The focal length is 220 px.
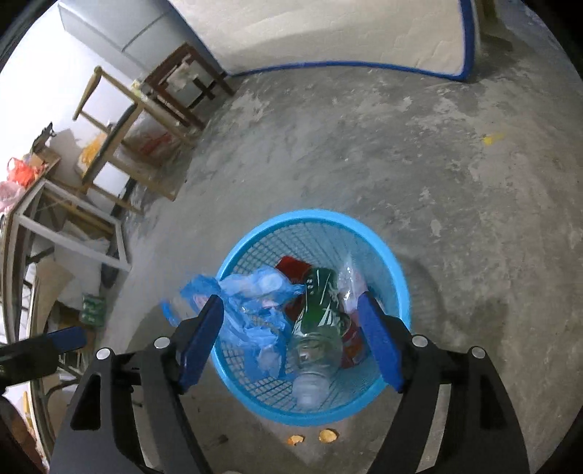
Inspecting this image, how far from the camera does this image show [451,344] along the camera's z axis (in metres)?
0.277

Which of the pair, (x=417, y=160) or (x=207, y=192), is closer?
(x=417, y=160)

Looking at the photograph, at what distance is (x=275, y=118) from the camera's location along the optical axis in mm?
733

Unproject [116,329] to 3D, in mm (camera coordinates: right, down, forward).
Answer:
(-876, 453, 823)

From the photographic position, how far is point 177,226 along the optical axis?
2.551 feet

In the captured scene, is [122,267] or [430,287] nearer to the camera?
[430,287]

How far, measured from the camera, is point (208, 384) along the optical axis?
470mm

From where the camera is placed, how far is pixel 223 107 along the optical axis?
1012 millimetres

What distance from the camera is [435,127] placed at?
426 mm

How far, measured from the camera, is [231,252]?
11.59 inches

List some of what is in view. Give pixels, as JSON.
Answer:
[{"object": "crumpled blue plastic bag", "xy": [251, 310]}, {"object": "blue mesh waste basket", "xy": [396, 269]}, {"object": "green label", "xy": [313, 326]}, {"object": "yellow scrap", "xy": [491, 137]}]

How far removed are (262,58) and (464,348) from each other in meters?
1.355

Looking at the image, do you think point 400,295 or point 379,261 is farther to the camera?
point 379,261

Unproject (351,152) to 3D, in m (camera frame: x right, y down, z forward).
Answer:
(0.158, -0.220, 0.519)

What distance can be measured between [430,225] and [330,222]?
25.9cm

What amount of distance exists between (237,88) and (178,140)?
0.454 m

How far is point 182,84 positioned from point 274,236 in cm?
102.7

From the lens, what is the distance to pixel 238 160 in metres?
0.734
